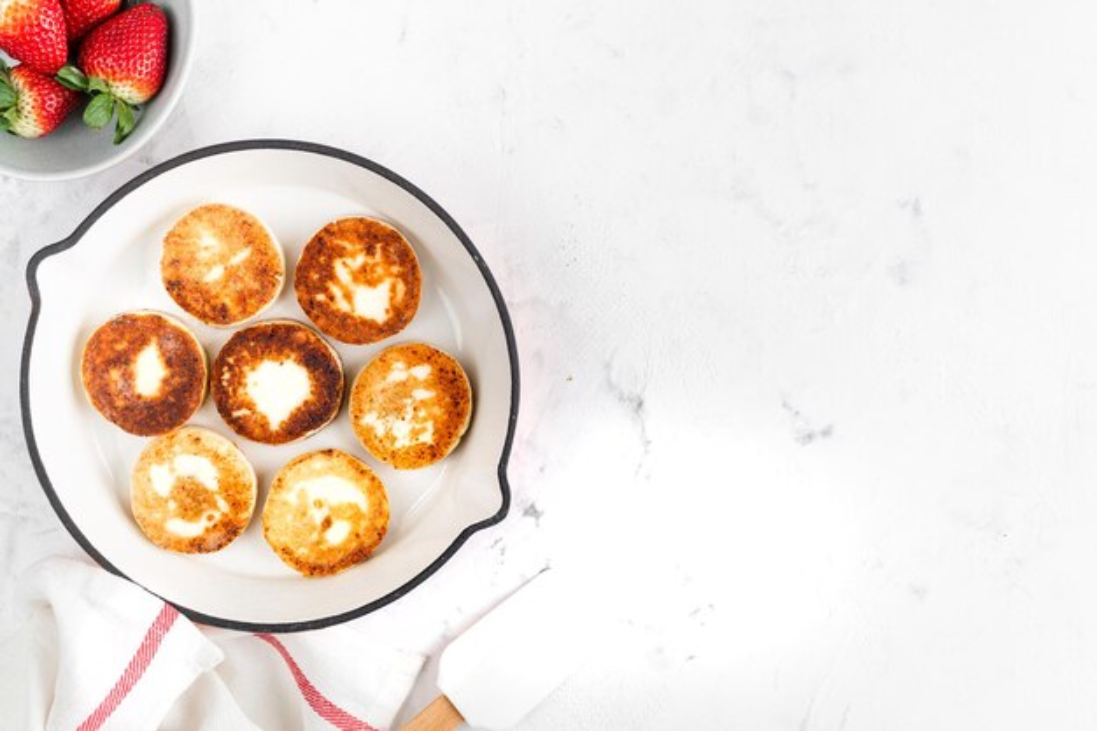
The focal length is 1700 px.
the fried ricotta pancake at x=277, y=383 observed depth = 871 mm
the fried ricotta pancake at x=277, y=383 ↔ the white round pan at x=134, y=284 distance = 97 mm
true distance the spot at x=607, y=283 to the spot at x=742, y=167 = 93 mm
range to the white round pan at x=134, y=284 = 892 mm
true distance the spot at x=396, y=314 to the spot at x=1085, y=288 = 361 mm
